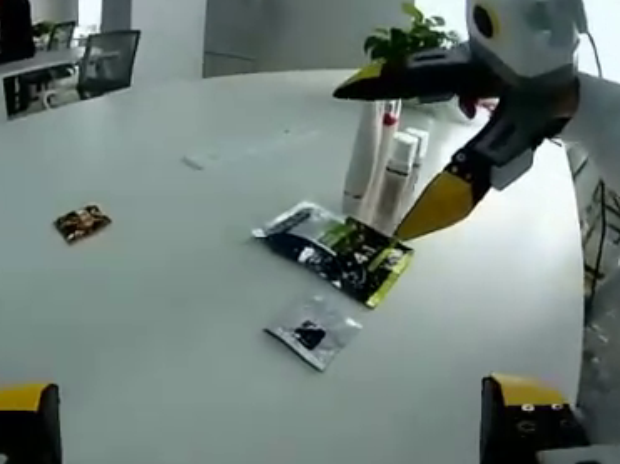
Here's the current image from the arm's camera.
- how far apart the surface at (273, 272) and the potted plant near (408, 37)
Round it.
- 100 cm
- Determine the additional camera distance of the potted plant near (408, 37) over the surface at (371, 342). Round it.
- 70 cm
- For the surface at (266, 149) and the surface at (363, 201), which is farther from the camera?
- The surface at (266, 149)
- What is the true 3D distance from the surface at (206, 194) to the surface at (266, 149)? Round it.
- 19 cm
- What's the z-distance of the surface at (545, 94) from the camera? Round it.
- 18 cm
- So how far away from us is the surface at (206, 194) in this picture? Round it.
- 46 cm
